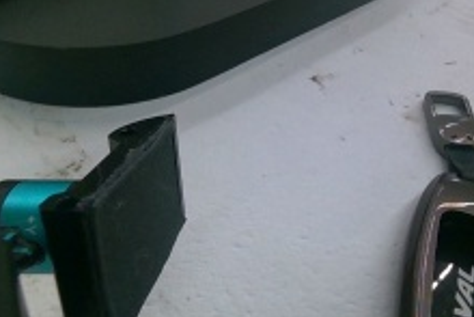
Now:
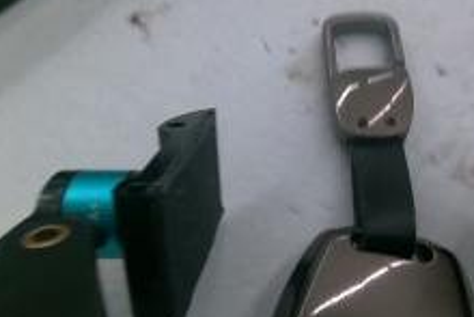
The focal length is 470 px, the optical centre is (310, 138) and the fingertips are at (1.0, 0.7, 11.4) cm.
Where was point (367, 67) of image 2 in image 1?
[454, 115]
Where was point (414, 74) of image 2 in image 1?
out of view
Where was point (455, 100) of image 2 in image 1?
out of view
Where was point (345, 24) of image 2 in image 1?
[438, 96]
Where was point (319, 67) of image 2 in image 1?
[422, 116]
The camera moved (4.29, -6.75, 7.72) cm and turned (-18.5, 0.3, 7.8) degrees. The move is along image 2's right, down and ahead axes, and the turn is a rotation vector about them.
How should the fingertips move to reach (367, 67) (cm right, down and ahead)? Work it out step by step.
In image 1: (454, 115)
Lens distortion: small
Without the rotation = (454, 115) rotated by (18.5, -0.3, -7.8) degrees = (447, -66)
Shift in y = -66 - 67 = -133 px
Pixels from centre = -66 - 138 = -204 px
Depth = (focal length · move down - pixels from centre · move ahead) / shift = (470 · (-6.75) - (-204) · 7.72) / (-133) = (-3172.5 - (-1574.88)) / (-133) = -1597.62 / (-133) = 12.0 cm
Right of the camera = (x - centre x) · depth / focal length = (367 - 310) · 12.0 / 470 = 1.5 cm
Down from the camera = (y - centre y) · depth / focal length = (67 - 138) · 12.0 / 470 = -1.8 cm
From the fingertips = (right, down, depth) - fingertips = (1.5, -1.8, 12.0) - (1.0, 0.7, 11.4) = (0.5, -2.5, 0.6) cm
Would closing now pinch that exact spot? no
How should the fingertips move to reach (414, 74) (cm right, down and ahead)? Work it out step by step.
In image 1: out of view, so can't triangulate
Depth ≈ 13.0 cm
Right of the camera = (x - centre x) · depth / focal length = (414 - 310) · 13.0 / 470 = 2.9 cm
Down from the camera = (y - centre y) · depth / focal length = (74 - 138) · 13.0 / 470 = -1.8 cm
From the fingertips = (right, down, depth) - fingertips = (2.9, -1.8, 13.0) - (1.0, 0.7, 11.4) = (1.9, -2.5, 1.6) cm
Would closing now pinch that exact spot? no
